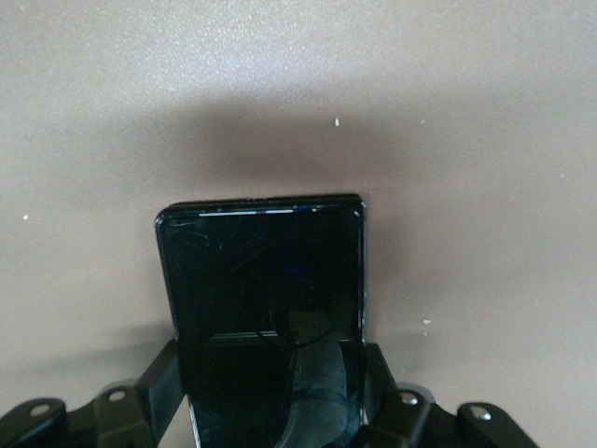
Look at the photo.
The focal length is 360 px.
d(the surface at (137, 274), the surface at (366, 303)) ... 0.087 metres
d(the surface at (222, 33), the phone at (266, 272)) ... 0.078 metres
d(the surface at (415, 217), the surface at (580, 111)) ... 0.066 metres
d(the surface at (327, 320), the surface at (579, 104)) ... 0.115 metres
